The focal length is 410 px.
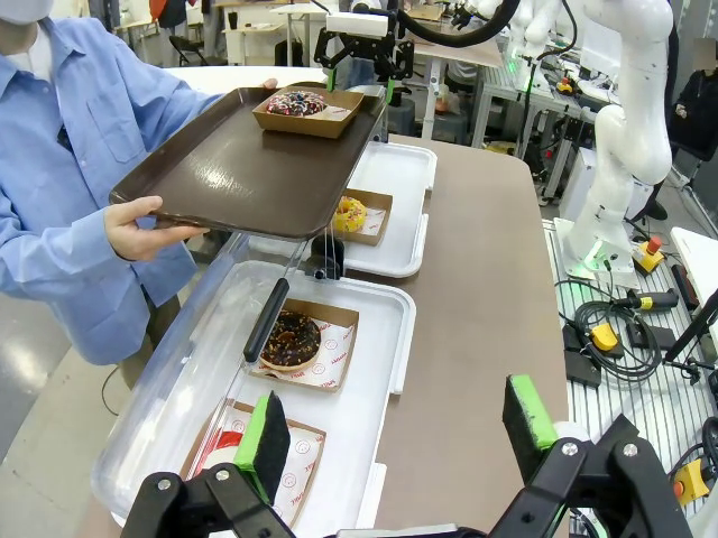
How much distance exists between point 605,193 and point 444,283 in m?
0.685

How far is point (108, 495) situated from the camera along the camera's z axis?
360 mm

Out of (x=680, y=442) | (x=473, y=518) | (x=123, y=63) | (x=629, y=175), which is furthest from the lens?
(x=629, y=175)

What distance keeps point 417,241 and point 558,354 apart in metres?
0.348

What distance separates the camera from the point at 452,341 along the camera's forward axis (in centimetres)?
64.6

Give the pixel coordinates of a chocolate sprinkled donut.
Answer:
(297, 103)

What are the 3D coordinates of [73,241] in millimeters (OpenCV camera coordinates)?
(-310, -41, 382)

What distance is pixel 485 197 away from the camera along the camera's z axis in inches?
40.16

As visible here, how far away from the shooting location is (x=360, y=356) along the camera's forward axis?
23.33 inches

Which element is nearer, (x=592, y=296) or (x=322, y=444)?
(x=322, y=444)

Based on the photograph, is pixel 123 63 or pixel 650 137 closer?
pixel 123 63

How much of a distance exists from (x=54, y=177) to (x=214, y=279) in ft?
0.998

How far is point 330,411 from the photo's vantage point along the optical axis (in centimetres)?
51.7

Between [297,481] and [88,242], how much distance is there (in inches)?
14.29

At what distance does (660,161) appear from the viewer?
792 mm

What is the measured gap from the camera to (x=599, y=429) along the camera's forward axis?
0.704 metres

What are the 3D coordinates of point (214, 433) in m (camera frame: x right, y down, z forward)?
(-0.167, 0.192, 0.459)

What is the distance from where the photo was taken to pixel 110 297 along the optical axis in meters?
0.564
